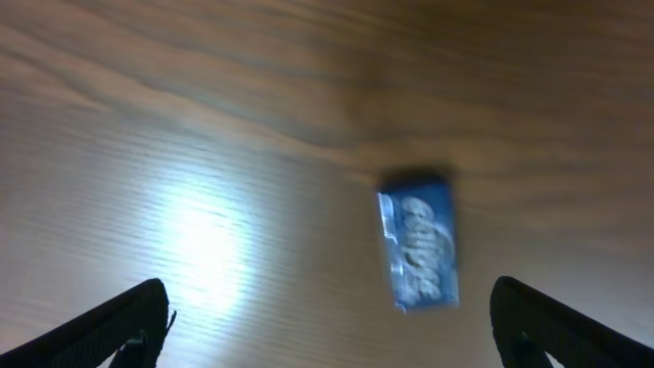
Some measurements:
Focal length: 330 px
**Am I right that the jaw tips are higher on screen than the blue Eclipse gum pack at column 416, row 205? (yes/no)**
No.

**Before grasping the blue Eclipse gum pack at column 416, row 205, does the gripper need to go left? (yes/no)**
no

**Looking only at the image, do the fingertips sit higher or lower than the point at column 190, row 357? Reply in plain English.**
The fingertips are higher in the image.

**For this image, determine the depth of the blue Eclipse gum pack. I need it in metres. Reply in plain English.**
0.185 m, roughly.

